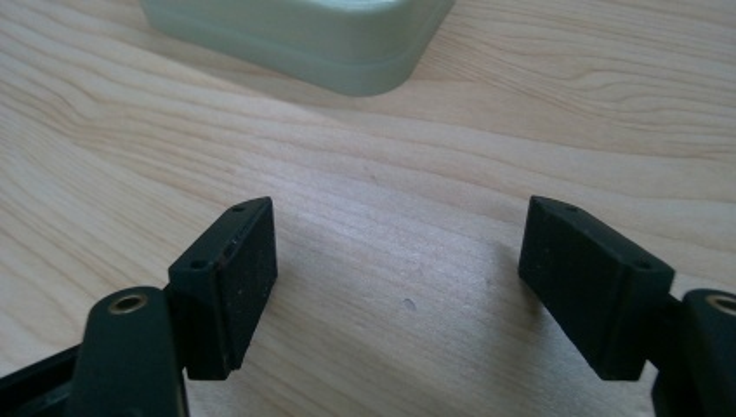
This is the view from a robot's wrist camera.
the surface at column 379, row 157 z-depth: 12 cm
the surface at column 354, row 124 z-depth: 13 cm
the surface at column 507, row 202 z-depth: 12 cm
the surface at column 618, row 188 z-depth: 12 cm
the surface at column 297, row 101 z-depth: 14 cm
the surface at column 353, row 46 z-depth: 12 cm
